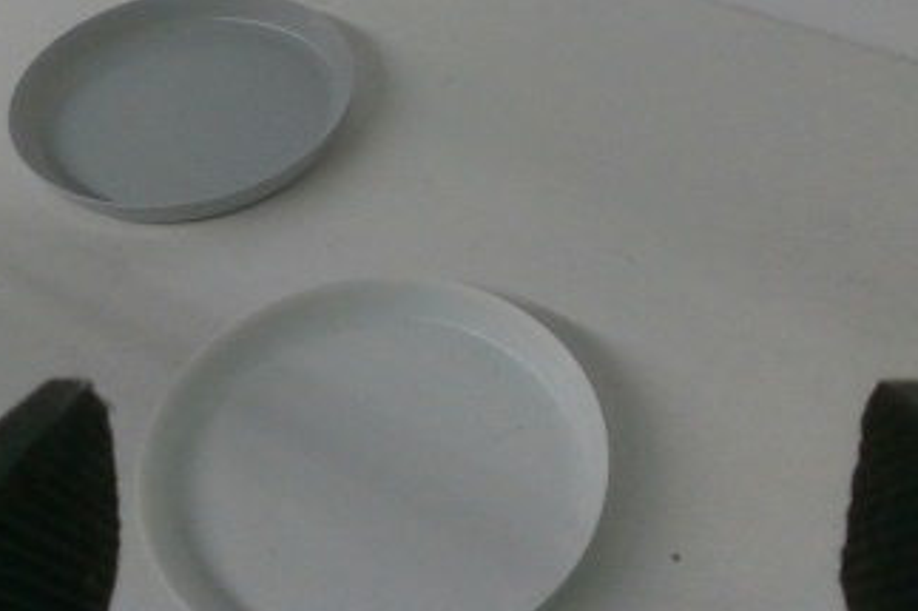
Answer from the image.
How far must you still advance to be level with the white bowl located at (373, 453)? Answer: 13.6 inches
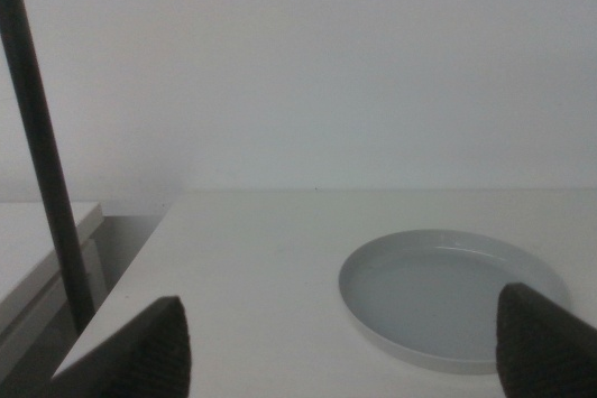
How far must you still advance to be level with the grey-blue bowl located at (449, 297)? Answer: 10.2 inches
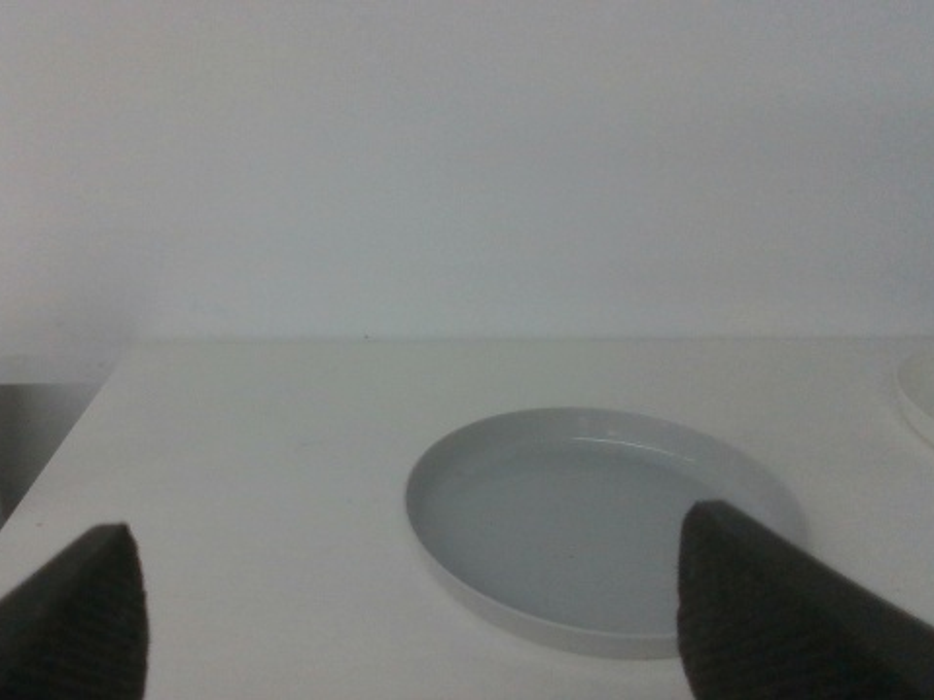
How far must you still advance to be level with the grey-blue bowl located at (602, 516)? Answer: 10.6 inches
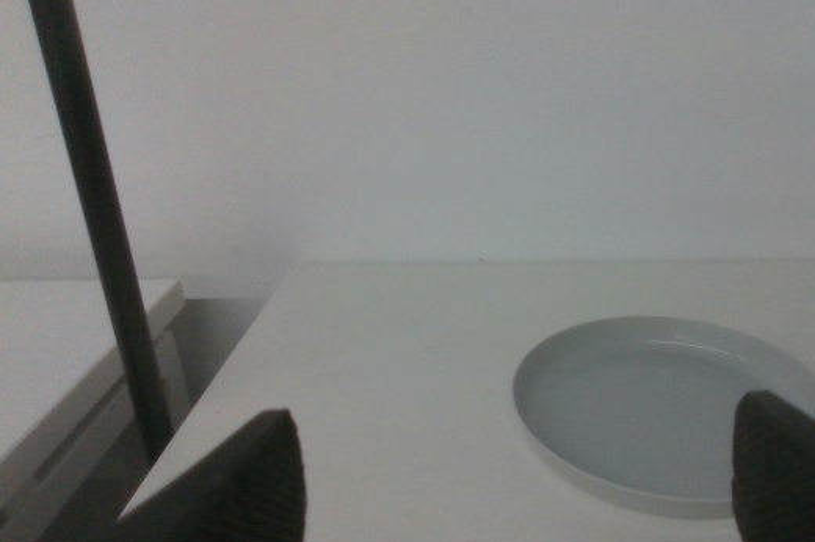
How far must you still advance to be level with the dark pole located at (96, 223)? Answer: 10.9 inches
